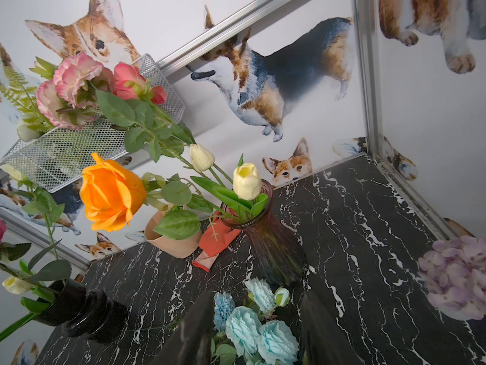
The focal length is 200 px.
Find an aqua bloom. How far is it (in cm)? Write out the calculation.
Pixel: (277, 341)
Opposite edges: (258, 342), (297, 342)
Apparent span = 297 - 258 = 39 px
True span ≈ 6.6 cm
Depth = focal length * true span / apparent span = 200 * 6.6 / 39 = 33.8 cm
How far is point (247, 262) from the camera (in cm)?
52.4
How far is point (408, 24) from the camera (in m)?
0.346
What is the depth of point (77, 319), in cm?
49.2
